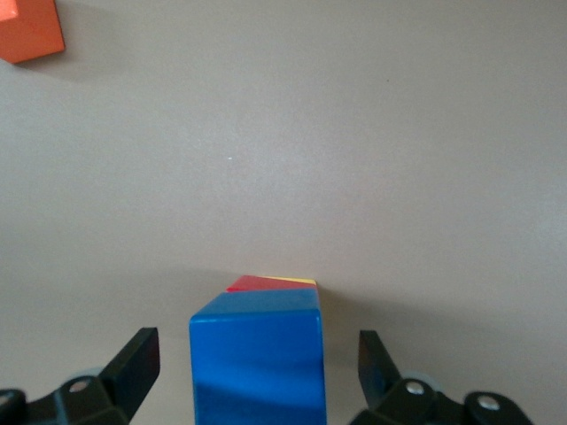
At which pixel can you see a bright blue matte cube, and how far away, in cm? (257,359), 13cm
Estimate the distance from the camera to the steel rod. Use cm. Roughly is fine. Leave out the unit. no steel rod in this image
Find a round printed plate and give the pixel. not in the image
